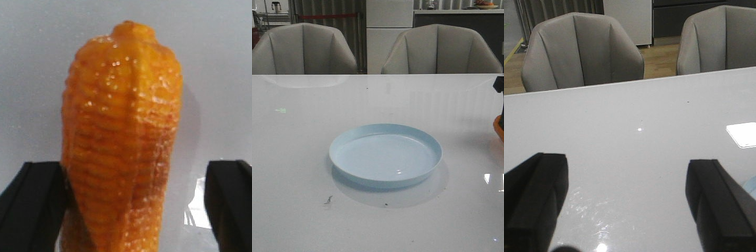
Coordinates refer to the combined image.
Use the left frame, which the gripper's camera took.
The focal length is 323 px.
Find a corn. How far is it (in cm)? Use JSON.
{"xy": [118, 146], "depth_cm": 10.8}
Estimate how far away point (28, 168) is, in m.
0.10
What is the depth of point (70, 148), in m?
0.11
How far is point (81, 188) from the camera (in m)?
0.11
